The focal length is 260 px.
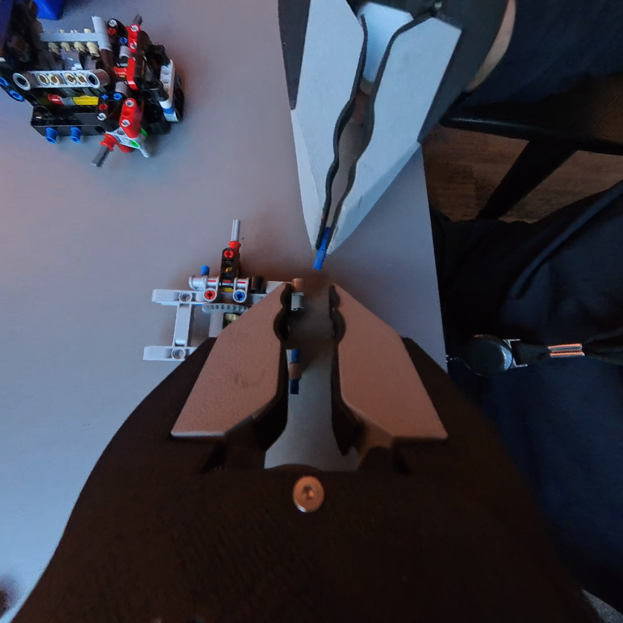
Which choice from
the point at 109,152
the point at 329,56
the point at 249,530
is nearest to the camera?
the point at 249,530

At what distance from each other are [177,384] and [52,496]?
138mm

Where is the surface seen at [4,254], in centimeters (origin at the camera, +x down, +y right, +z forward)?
(-3.6, -19.3, 16.4)

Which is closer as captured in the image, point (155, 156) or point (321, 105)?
point (321, 105)

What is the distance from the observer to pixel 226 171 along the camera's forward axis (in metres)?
0.191

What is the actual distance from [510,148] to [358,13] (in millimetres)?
1393

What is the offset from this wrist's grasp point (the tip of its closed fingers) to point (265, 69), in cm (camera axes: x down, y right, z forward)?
(-18.5, -3.8, 6.3)

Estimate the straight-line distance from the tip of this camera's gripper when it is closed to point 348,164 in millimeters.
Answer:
113

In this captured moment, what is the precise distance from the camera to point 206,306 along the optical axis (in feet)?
0.469

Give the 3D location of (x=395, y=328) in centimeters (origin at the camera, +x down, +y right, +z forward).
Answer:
(1.1, 5.6, 17.4)

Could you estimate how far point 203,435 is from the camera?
64mm

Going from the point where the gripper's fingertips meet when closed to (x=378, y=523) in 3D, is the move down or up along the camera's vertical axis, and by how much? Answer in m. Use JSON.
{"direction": "down", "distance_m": 0.052}

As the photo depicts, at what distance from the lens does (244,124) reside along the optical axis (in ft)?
0.662

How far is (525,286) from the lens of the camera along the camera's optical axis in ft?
0.629

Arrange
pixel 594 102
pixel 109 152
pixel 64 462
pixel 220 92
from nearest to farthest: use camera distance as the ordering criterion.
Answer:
1. pixel 64 462
2. pixel 109 152
3. pixel 220 92
4. pixel 594 102

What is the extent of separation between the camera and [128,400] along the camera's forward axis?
15.1 cm

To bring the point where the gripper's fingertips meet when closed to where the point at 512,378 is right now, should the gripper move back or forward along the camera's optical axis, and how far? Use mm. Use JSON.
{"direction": "forward", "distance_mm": 37}

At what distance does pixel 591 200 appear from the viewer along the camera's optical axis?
0.203 m

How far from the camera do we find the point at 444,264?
0.961ft

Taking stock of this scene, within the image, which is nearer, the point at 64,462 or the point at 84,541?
the point at 84,541

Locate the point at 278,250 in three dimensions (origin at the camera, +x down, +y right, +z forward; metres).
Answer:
(-0.042, -0.023, 0.181)

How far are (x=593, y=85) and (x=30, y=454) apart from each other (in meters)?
0.556

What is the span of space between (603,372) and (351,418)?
0.180 metres

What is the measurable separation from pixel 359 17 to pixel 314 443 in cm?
21.7

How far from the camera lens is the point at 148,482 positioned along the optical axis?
0.055 m

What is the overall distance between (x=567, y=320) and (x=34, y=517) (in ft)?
1.060

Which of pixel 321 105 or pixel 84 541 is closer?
pixel 84 541
